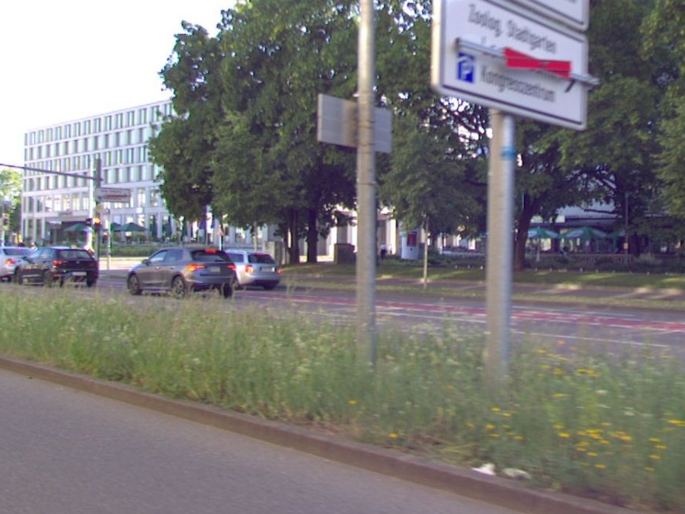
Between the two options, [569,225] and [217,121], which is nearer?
[217,121]

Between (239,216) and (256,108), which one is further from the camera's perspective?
(256,108)

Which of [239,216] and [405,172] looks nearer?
[405,172]

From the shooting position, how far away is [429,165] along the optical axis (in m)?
26.9

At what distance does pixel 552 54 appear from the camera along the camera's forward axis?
6.09 m

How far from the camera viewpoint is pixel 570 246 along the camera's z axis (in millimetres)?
70348

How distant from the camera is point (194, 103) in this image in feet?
136

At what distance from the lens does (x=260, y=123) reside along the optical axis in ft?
121

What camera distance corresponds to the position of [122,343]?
9.00m

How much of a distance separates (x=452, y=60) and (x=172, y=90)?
121 feet

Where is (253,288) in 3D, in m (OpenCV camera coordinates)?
(-3.09, 1.11, 28.53)

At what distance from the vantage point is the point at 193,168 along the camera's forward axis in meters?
40.5

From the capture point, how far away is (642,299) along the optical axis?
24459 mm

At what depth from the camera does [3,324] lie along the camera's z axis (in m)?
11.5

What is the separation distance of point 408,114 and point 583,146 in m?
9.41

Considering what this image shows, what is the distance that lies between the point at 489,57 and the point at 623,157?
71.7 feet

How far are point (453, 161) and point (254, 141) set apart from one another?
933cm

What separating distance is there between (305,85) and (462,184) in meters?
8.10

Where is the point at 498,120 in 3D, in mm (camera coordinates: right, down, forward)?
(1198, -1022, 5832)

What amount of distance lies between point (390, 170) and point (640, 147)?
923 cm

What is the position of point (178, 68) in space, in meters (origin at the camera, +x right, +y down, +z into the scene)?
(-8.35, -9.47, 41.15)

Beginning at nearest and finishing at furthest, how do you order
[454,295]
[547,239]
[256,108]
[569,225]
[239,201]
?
[454,295], [239,201], [256,108], [547,239], [569,225]

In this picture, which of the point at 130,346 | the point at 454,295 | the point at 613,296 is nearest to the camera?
the point at 130,346
